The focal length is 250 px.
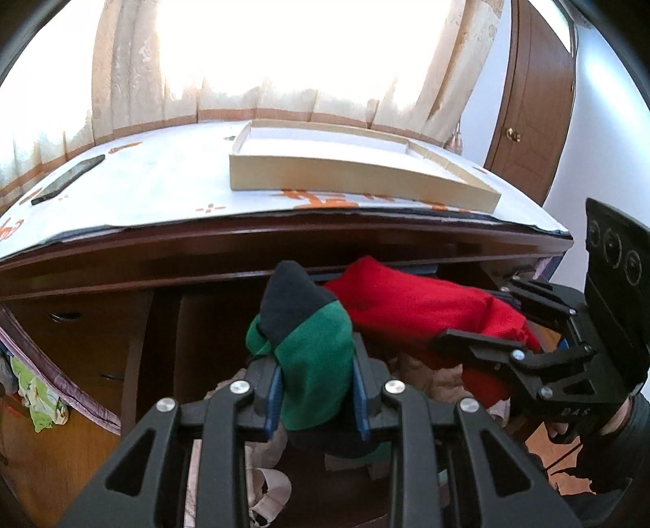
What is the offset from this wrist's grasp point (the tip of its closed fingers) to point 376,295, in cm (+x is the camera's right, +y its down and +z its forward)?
(3.8, -2.3, 2.6)

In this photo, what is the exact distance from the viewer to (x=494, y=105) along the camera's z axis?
24.39 inches

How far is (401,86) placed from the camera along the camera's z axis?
0.515 metres

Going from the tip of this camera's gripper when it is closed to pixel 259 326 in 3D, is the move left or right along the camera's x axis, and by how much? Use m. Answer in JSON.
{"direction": "left", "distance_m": 0.024}

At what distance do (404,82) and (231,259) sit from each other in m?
0.704

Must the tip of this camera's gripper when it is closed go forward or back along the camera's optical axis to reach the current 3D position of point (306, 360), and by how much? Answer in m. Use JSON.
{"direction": "back", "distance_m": 0.040}

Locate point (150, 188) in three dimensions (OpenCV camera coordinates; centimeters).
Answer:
(-14.0, -7.4, 16.5)

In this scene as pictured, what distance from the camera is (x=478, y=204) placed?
220 millimetres

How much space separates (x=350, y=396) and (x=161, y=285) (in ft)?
0.512

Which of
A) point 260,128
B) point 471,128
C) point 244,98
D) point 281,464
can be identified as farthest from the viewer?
point 471,128

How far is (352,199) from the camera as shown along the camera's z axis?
7.19 inches

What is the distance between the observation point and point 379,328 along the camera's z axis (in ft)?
0.493

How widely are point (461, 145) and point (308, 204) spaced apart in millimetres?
875

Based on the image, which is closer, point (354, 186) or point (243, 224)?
point (243, 224)

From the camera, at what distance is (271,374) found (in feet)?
0.284

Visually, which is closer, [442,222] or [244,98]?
[442,222]

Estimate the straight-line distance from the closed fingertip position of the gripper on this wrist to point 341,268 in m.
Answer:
0.083

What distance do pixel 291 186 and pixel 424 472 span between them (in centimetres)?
18.6

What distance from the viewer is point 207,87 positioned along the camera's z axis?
43.5 cm

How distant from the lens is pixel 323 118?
57.0cm

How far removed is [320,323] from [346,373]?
2.3 centimetres

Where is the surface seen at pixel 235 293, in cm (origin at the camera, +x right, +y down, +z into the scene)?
(-10.1, 2.1, 29.6)

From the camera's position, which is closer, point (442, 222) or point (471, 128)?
point (442, 222)

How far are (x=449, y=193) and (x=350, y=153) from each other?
0.160m

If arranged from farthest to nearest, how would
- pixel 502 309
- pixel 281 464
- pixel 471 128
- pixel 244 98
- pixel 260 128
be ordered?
pixel 471 128, pixel 244 98, pixel 260 128, pixel 281 464, pixel 502 309

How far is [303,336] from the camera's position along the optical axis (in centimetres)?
9.2

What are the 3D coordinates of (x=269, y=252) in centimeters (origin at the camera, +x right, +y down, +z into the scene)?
(-3.2, -1.6, 16.4)
